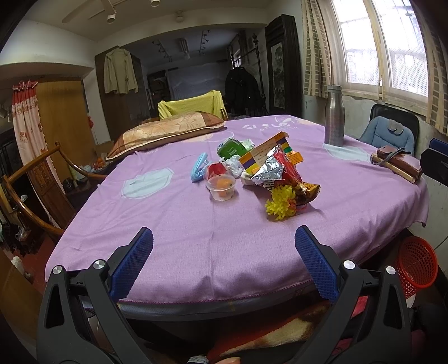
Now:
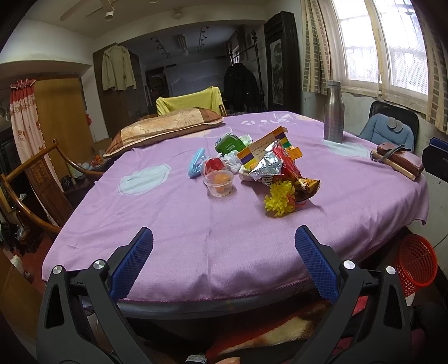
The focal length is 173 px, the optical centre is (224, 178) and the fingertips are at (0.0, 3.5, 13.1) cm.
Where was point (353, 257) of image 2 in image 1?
[353, 259]
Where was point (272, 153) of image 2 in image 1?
[273, 158]
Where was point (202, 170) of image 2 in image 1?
[205, 175]
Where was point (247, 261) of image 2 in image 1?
[249, 264]
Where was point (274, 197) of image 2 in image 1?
[275, 201]
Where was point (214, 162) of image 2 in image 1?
[216, 167]
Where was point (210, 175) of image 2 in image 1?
[213, 180]
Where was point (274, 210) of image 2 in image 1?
[275, 214]
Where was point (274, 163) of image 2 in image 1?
[275, 168]
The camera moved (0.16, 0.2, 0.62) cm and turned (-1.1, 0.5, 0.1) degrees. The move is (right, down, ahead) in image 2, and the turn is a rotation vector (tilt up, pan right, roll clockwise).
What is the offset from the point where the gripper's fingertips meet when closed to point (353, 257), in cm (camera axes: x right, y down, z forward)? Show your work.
Same point in image 1: (353, 259)
Lens distortion: too large to triangulate
Estimated depth: about 18.2 cm
Right of the camera: about 19.2 cm
Down from the camera: about 11.8 cm
From the fingertips = (right, down, depth) - fingertips = (19.2, 11.8, 18.2) - (0.0, 3.5, 13.1) = (19.2, 8.3, 5.1) cm
If I closed now, would that point be between the fingertips? no
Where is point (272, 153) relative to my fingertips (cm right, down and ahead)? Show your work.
Same point in image 1: (273, 158)
Lens distortion: small
Corrected for the turn = (273, 158) rotated by (1.1, -0.5, -0.1) degrees = (271, 155)
Parallax in y = 155 - 153 = 2 px, too small to triangulate
Estimated depth: about 24.4 cm
Right of the camera: about 7.0 cm
Down from the camera: about -3.7 cm
From the fingertips = (right, down, depth) - fingertips = (7.0, -3.7, 24.4) - (0.0, 3.5, 13.1) = (7.0, -7.2, 11.3) cm
If I closed now, would that point be between the fingertips? no
